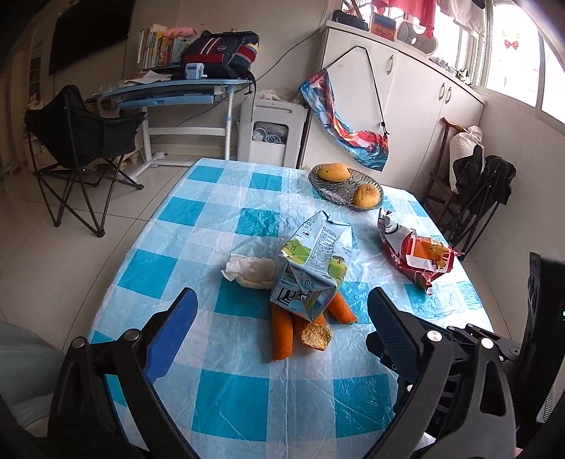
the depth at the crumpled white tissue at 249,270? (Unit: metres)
Estimated at 0.211 metres.
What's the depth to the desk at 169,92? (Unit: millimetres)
Its depth is about 808 millimetres.
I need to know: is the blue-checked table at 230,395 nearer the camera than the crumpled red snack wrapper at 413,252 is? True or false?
True
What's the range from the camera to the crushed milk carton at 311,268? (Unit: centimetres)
It's 15.9 centimetres away.
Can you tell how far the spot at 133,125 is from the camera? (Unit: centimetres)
Roughly 73.1 centimetres from the viewpoint.
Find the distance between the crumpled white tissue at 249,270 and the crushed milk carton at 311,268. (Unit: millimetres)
75 millimetres or so.
